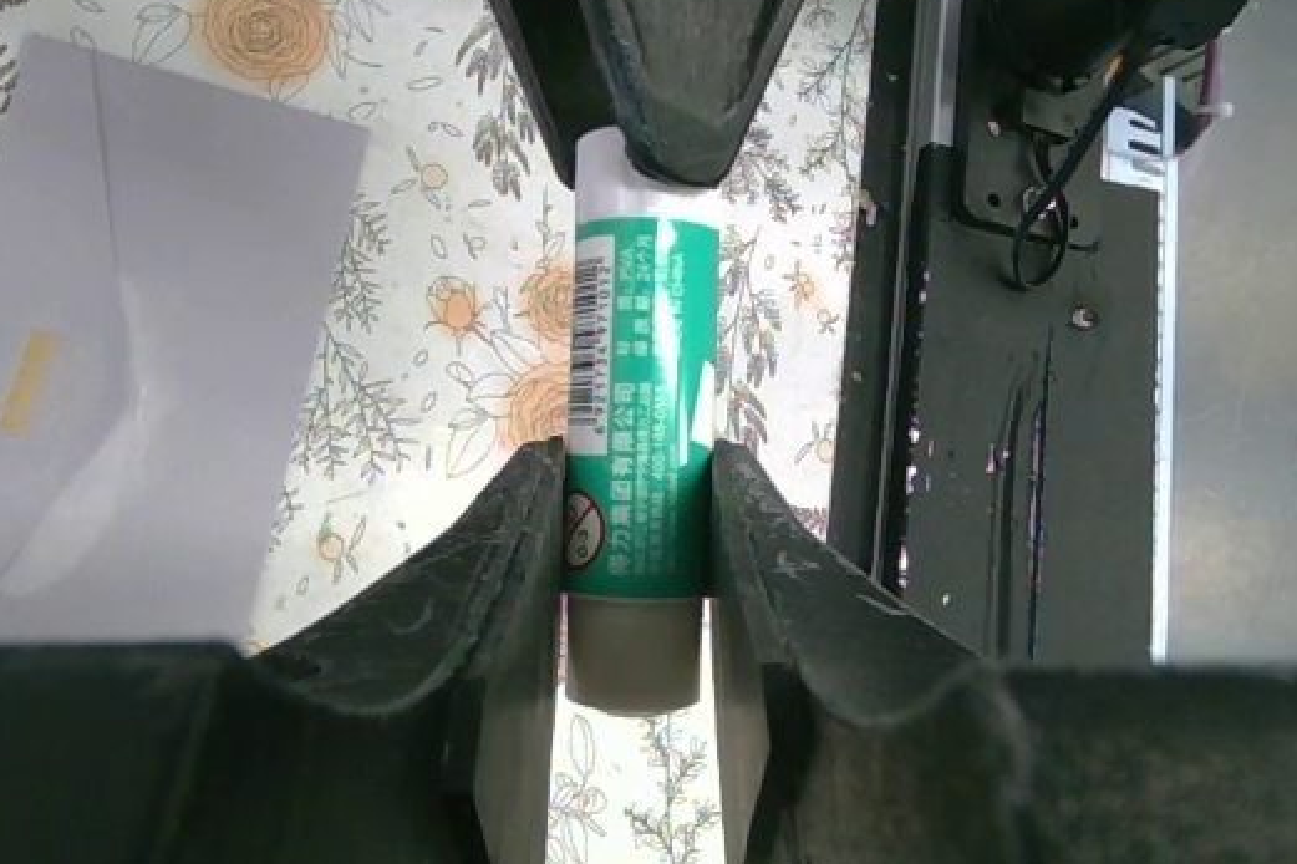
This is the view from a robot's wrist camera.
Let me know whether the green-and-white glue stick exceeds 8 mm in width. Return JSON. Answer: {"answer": true}
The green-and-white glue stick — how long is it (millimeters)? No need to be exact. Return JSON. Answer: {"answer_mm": 66}
